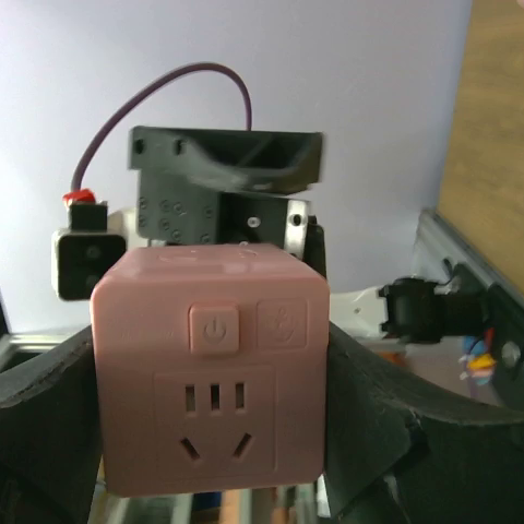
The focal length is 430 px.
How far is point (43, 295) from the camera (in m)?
0.94
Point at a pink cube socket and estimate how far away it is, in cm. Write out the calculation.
Location: (210, 333)
Endpoints: (97, 374), (326, 360)
Size in the image = sqrt((326 - 97)^2 + (374 - 360)^2) = 229 px
Real size: about 5.7 cm
Depth = focal length * real size / size in the image = 430 * 5.7 / 229 = 10.7 cm
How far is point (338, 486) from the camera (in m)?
0.10
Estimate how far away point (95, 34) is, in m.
0.71
